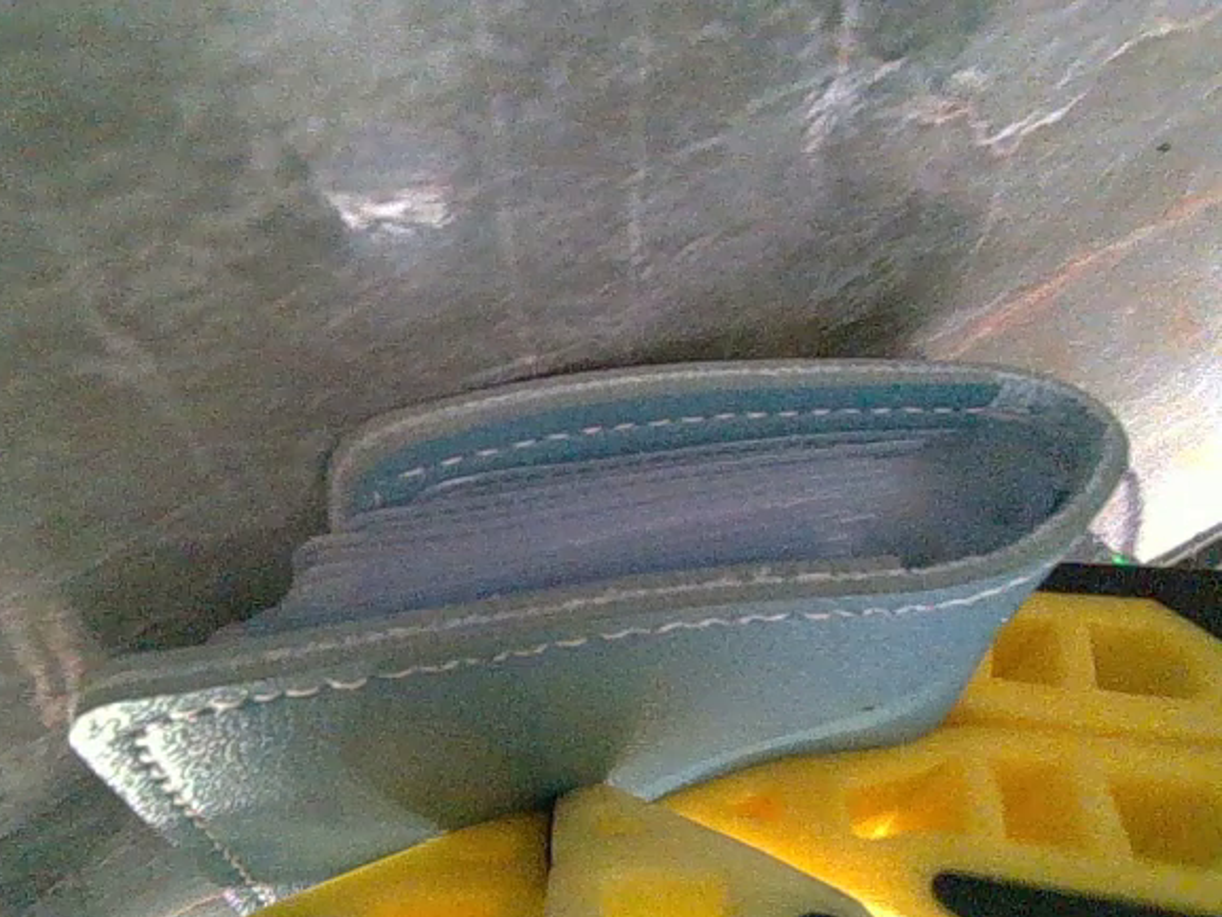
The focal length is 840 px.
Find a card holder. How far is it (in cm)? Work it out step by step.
Pixel: (651, 581)
Opposite edges: (76, 723), (1125, 454)
Size in pixels = √((1125 - 76)² + (723 - 454)²) = 1083 px
True size ≈ 8.7 cm
Depth = focal length · true size / size in pixels = 840 · 8.7 / 1083 = 6.7 cm
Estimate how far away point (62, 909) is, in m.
0.09
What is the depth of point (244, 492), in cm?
5.8
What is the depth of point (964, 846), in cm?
8.5
